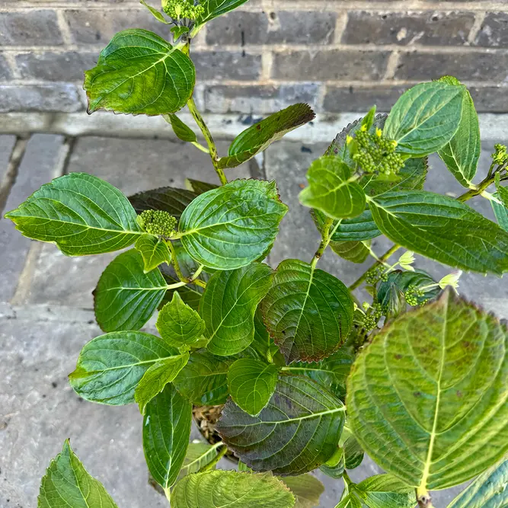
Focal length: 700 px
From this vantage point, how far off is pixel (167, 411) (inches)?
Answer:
27.1 in
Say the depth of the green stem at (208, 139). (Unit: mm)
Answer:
674 mm
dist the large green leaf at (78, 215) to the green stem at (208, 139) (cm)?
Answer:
14.4 cm
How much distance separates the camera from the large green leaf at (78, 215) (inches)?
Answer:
24.8 in
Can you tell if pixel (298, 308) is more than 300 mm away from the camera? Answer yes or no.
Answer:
yes
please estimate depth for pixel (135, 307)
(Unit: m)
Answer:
0.722 m
